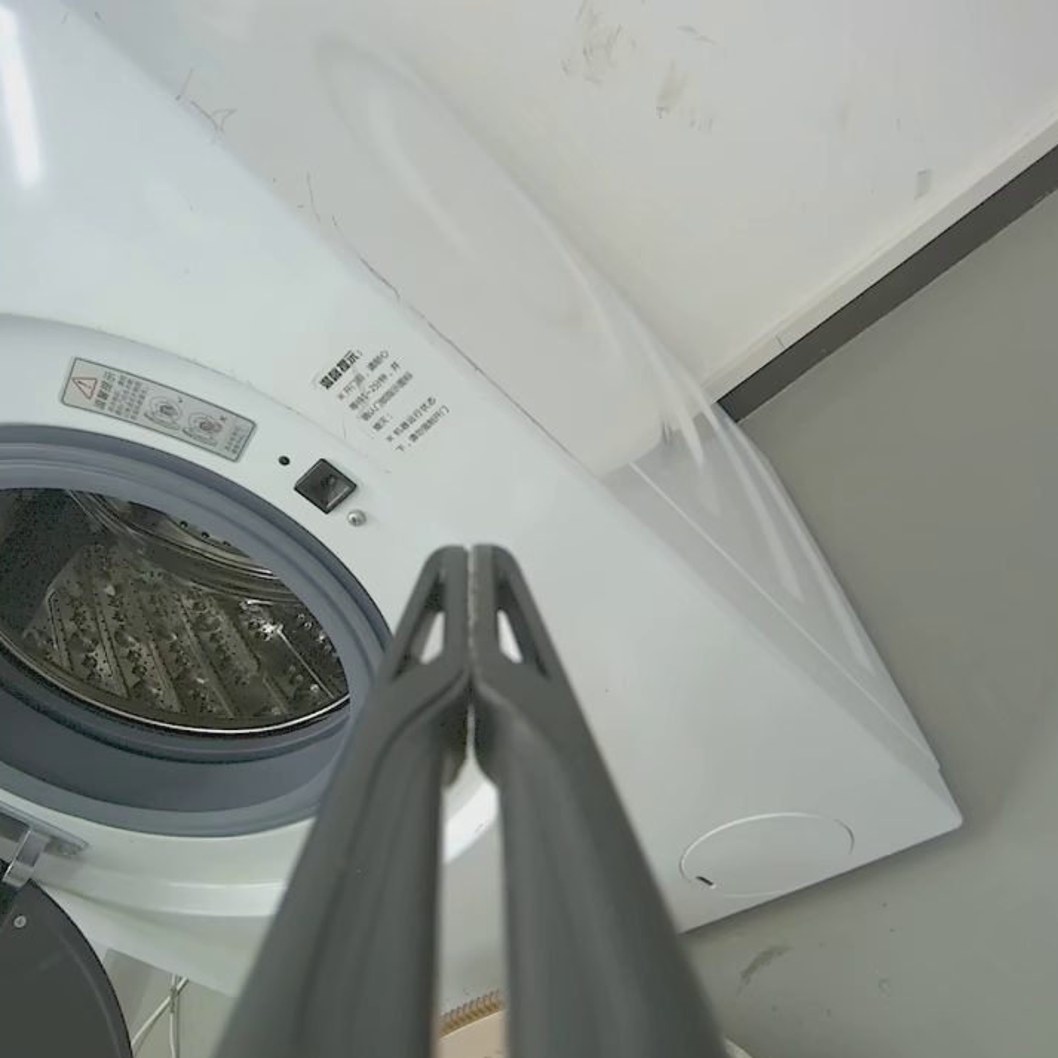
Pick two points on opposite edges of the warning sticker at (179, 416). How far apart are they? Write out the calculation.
True size ≈ 8.1 cm
Opposite edges: (68, 379), (248, 439)
Size in pixels = √((248 − 68)² + (439 − 379)²) = 190 px
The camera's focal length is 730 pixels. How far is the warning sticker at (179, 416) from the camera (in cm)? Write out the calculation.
Distance = focal length × true size ÷ size in pixels = 730 × 8.1 ÷ 190 = 31.1 cm
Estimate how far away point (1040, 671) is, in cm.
51.0
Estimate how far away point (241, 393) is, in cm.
31.8
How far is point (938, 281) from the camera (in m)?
0.823
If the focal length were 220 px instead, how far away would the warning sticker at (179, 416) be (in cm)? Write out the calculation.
Distance = focal length × true size ÷ size in pixels = 220 × 8.1 ÷ 190 = 9.4 cm
